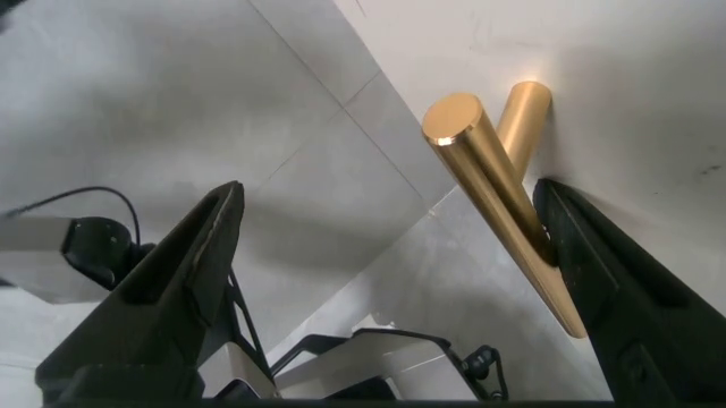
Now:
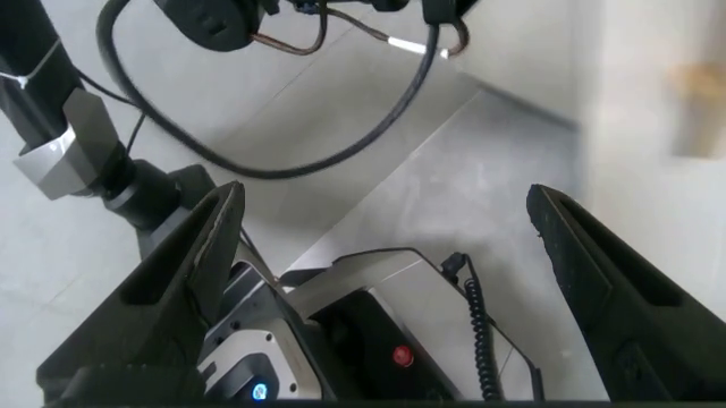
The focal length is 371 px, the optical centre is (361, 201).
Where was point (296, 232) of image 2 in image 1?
[332, 277]
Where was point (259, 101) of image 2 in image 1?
[285, 165]
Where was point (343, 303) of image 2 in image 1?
[356, 388]
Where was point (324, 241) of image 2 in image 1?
[362, 286]
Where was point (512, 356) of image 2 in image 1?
out of view
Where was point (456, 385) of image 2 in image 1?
out of view
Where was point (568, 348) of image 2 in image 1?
out of view
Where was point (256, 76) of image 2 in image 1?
[281, 143]
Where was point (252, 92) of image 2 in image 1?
[277, 157]
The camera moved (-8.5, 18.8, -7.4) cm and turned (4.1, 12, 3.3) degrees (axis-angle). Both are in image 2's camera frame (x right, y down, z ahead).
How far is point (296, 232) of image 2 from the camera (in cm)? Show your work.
In image 1: (332, 277)
Lens distortion: small
Corrected for the turn = (332, 277) rotated by (-4.1, -12, -3.3) degrees = (256, 313)
Shift in y = 313 − 232 = 81 px
Pixels from centre = 313 − 201 = 112 px
Depth = (focal length × move down − pixels from centre × move ahead) / shift = (371 × 18.8 − 112 × (-7.4)) / 81 = (6974.8 − (-828.8)) / 81 = 7803.6 / 81 = 96.3 cm
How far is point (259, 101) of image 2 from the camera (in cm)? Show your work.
In image 1: (285, 165)
Lens distortion: small
Corrected for the turn = (285, 165) rotated by (-4.1, -12, -3.3) degrees = (198, 197)
Shift in y = 197 − 101 = 96 px
Pixels from centre = 197 − 201 = -4 px
Depth = (focal length × move down − pixels from centre × move ahead) / shift = (371 × 18.8 − (-4) × (-7.4)) / 96 = (6974.8 − 29.6) / 96 = 6945.2 / 96 = 72.3 cm
